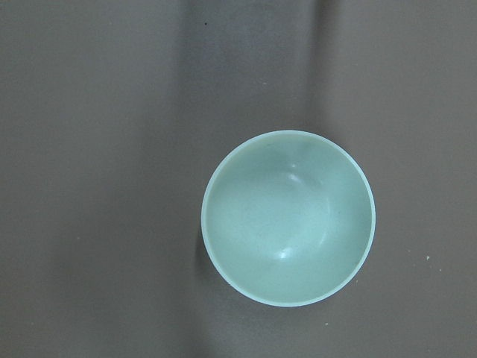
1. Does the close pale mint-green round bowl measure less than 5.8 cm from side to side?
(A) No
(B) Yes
(A) No
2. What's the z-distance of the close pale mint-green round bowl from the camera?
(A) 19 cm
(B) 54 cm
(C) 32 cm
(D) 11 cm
(C) 32 cm
